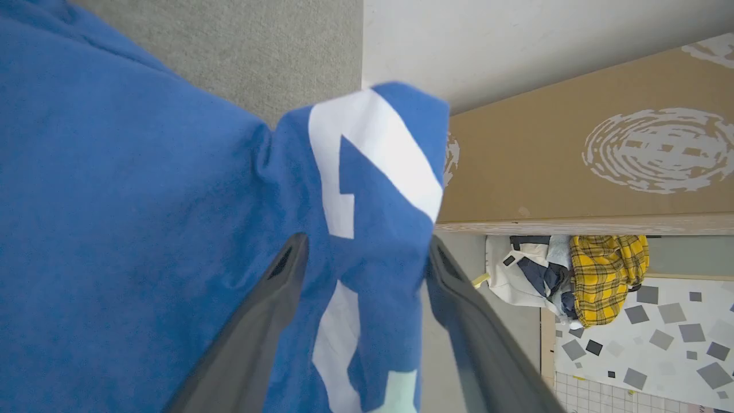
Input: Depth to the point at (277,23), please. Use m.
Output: 0.156 m.
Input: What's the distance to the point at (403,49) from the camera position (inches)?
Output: 16.7 in.
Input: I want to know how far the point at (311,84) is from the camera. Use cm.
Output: 17.0 cm.
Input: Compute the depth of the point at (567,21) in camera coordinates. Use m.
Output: 0.356 m.
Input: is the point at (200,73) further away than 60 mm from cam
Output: Yes.
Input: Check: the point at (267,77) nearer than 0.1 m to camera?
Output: No.
